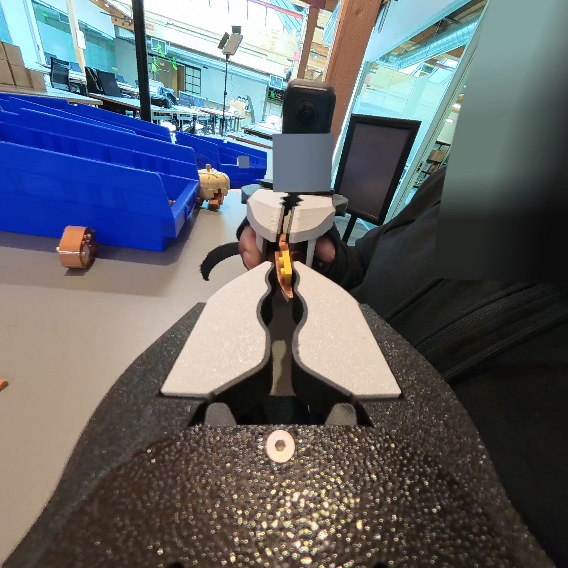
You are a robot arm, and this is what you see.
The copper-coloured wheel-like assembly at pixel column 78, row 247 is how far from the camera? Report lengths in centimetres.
About 23.9 cm.

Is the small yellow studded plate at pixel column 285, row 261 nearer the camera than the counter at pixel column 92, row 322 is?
yep

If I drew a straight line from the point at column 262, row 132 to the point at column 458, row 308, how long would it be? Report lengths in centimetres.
482.2 cm or so.

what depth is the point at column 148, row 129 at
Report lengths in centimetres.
It's about 70.7 cm away.

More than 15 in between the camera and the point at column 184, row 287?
nope

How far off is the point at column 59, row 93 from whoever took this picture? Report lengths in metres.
Its depth is about 2.192 m.

